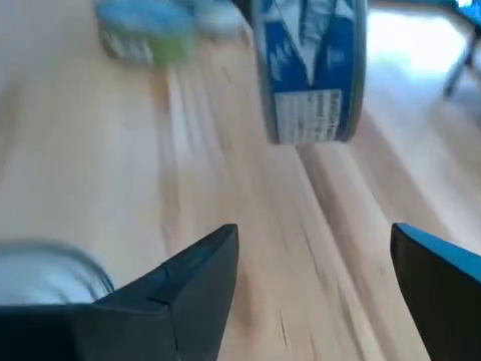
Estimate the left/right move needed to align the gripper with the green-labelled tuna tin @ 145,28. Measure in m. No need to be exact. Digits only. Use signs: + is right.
-0.13
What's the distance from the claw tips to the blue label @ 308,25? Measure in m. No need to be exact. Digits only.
0.07
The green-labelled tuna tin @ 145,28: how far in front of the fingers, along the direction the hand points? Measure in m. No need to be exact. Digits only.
0.20
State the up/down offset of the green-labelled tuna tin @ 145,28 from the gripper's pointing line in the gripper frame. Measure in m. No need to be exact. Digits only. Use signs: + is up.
0.08
